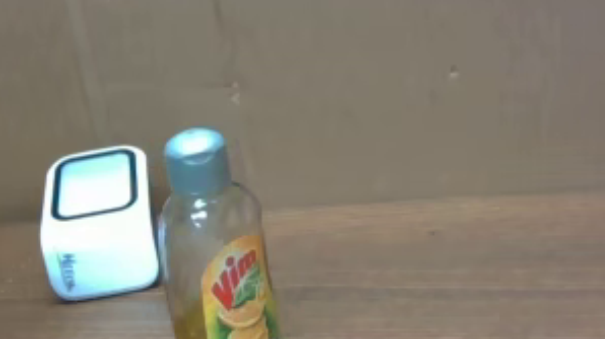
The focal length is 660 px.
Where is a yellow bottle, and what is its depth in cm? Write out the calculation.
Location: (210, 224)
Edge pixels: (164, 286), (266, 268)
Apparent span = √((266 − 164)² + (286 − 268)²) = 104 px
Real span ≈ 5.5 cm
Depth = focal length × real span ÷ apparent span = 660 × 5.5 ÷ 104 = 34.9 cm
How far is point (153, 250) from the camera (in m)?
0.524
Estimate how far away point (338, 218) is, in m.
0.598
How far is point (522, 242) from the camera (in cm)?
50.6
